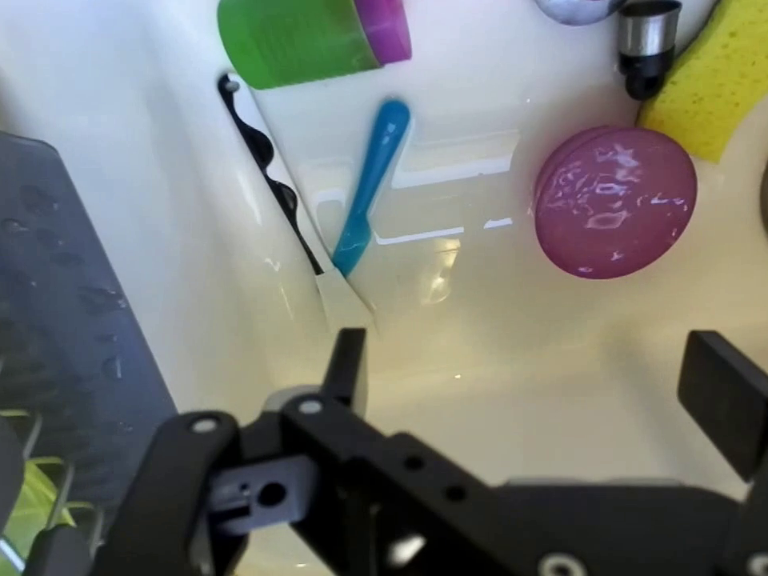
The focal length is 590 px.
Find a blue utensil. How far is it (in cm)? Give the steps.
Location: (372, 183)
Endpoints: (341, 272), (399, 99)
Size in the image = √((399 − 341)² + (272 − 99)²) = 182 px
Actual size ≈ 14.6 cm
Distance = focal length × actual size ÷ size in the image = 590 × 14.6 ÷ 182 = 47.3 cm
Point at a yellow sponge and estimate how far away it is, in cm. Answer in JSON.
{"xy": [731, 75], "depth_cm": 41.2}
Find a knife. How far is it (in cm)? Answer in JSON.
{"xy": [269, 164], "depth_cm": 42.9}
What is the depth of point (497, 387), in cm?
56.0
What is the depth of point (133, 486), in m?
0.092
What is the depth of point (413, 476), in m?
0.088
